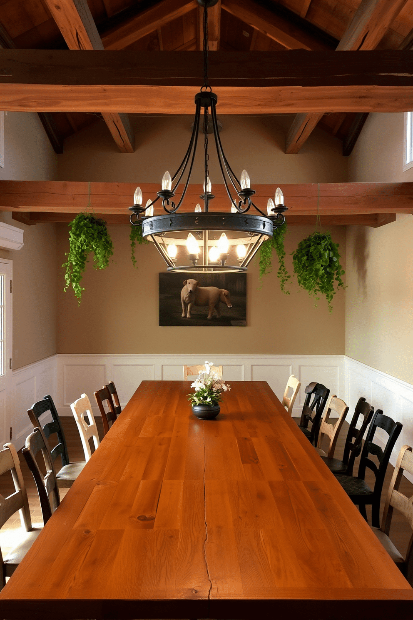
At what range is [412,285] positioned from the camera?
4402 millimetres

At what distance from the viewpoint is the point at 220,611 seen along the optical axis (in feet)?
4.34

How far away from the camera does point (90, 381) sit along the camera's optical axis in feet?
21.5

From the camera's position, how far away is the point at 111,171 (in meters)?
6.30

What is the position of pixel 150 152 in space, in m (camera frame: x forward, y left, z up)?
(6.30, 0.76, 2.14)

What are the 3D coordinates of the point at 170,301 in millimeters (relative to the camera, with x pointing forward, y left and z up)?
(6531, 515, 127)

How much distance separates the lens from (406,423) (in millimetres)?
4516

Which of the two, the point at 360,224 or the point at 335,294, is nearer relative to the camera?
the point at 360,224

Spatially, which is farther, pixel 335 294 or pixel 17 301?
pixel 335 294

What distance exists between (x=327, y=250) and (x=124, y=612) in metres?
3.68

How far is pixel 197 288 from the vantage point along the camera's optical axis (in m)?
6.43

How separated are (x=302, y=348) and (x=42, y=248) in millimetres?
3771

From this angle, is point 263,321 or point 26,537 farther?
point 263,321

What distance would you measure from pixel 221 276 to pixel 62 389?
9.05ft

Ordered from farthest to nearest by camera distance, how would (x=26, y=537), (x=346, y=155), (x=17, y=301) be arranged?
1. (x=346, y=155)
2. (x=17, y=301)
3. (x=26, y=537)

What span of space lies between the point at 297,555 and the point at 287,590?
197mm

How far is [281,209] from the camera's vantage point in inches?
89.9

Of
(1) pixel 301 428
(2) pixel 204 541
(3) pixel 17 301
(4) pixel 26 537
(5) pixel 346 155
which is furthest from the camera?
(5) pixel 346 155

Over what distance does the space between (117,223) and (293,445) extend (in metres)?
4.34

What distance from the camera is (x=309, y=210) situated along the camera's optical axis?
4.44 m

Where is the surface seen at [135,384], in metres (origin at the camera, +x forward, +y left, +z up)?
(6.56, 1.01, -1.06)

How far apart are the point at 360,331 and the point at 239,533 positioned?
15.3ft

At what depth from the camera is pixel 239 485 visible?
6.94 feet
